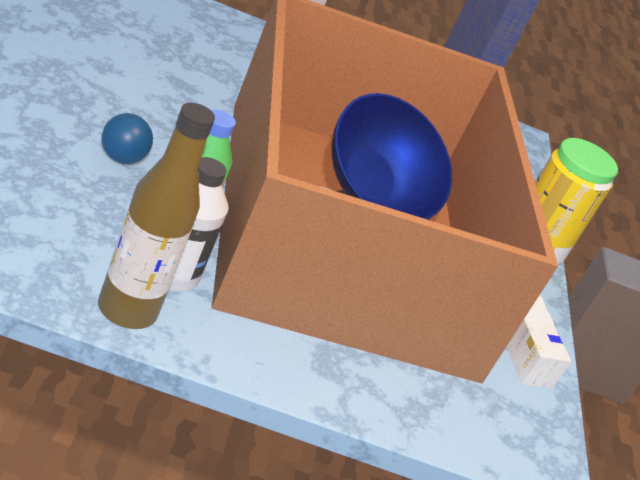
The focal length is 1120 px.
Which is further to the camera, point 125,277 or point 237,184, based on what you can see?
point 237,184

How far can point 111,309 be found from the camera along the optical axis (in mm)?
1052

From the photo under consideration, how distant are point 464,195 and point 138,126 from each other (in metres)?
0.41

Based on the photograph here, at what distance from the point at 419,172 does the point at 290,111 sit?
0.713 ft

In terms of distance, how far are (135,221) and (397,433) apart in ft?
1.07

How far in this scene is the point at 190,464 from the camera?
2.06 metres

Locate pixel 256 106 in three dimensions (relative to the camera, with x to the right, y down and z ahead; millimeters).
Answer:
(-70, -147, 1234)

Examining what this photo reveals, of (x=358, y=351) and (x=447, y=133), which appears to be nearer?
(x=358, y=351)

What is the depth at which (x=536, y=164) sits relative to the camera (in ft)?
5.32

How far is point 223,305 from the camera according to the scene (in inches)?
44.17

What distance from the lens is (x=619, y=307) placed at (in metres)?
2.51

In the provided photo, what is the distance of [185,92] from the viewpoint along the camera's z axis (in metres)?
1.42

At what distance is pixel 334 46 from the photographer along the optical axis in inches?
54.37

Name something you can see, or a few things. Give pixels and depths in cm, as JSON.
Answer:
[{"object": "bottle", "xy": [157, 226], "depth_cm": 98.7}, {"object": "bowl", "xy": [391, 156], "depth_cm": 131.5}]

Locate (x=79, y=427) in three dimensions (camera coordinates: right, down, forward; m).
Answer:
(-0.434, 0.338, 2.028)

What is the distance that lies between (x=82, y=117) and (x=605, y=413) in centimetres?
171.6

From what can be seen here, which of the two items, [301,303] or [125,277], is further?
[301,303]

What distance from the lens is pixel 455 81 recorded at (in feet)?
4.63
